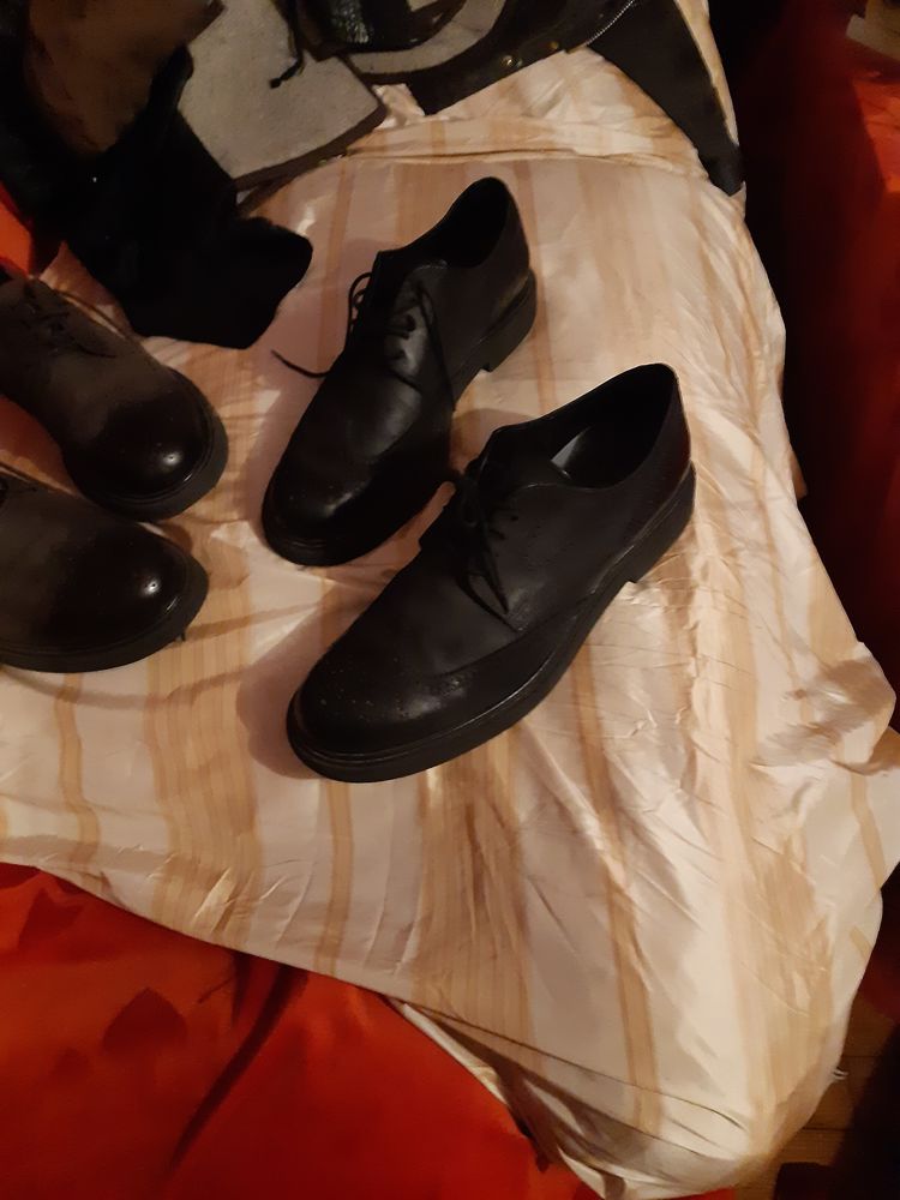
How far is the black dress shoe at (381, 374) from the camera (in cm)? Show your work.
Edge pixels: (504, 182), (293, 563)
True size across the line of sight ~ 30.3 cm
Size in pixels = sqrt((504 - 293)**2 + (563 - 182)**2) = 436 px
Focal length ~ 900 px
Distance from the camera = focal length * true size / size in pixels = 900 * 30.3 / 436 = 62.5 cm
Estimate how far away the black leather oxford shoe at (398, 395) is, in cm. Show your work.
Edge pixels: (505, 185), (293, 564)
True size across the line of sight ~ 30.2 cm
Size in pixels = sqrt((505 - 293)**2 + (564 - 185)**2) = 434 px
Distance from the camera = focal length * true size / size in pixels = 900 * 30.2 / 434 = 62.6 cm
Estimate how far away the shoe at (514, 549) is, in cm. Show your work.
Edge pixels: (676, 374), (334, 781)
True size across the line of sight ~ 30.3 cm
Size in pixels = sqrt((676 - 334)**2 + (781 - 374)**2) = 532 px
Distance from the camera = focal length * true size / size in pixels = 900 * 30.3 / 532 = 51.3 cm
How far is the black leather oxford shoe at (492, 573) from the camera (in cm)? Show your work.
Edge pixels: (674, 372), (333, 781)
True size across the line of sight ~ 30.4 cm
Size in pixels = sqrt((674 - 333)**2 + (781 - 372)**2) = 533 px
Distance from the camera = focal length * true size / size in pixels = 900 * 30.4 / 533 = 51.3 cm
